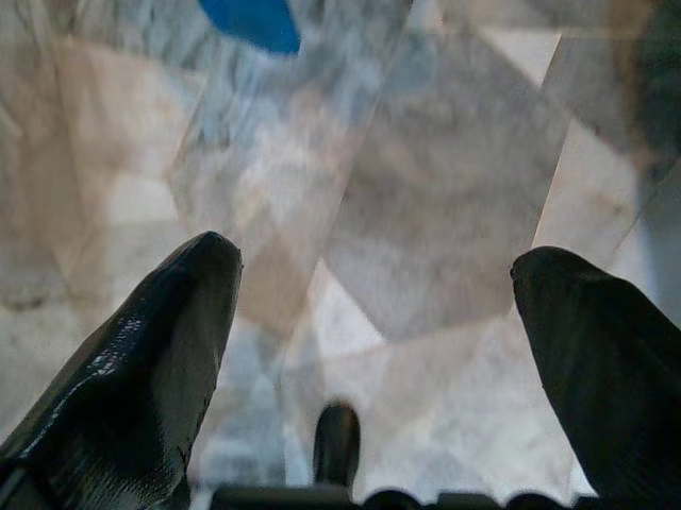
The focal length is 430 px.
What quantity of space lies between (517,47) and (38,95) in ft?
2.848

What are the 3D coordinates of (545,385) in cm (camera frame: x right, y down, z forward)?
(4.3, 2.8, 9.0)

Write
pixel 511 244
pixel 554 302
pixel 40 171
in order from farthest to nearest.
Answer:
pixel 40 171 > pixel 511 244 > pixel 554 302

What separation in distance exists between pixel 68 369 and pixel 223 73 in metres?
0.777

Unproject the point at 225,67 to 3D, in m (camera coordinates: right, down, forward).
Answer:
(-0.201, -0.321, 0.749)

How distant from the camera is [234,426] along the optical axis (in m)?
0.668

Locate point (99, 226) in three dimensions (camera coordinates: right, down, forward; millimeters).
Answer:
(-425, -44, 760)

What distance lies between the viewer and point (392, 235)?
67.5cm

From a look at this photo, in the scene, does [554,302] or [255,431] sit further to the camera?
[255,431]

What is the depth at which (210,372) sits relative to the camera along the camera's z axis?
0.080 metres

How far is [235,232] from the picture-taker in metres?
0.705

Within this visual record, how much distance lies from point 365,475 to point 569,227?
482 millimetres

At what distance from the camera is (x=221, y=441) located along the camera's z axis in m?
0.667

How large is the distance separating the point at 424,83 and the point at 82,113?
0.623 meters

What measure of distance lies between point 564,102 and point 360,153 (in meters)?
0.331

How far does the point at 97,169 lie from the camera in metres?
0.778

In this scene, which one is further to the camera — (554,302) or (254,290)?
(254,290)

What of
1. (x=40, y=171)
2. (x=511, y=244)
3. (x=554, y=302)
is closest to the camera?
(x=554, y=302)

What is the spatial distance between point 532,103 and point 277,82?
417mm

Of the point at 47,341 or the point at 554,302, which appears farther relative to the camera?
the point at 47,341

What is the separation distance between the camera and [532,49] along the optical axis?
2.272ft

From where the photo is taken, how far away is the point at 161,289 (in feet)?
0.236

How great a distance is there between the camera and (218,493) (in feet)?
0.202
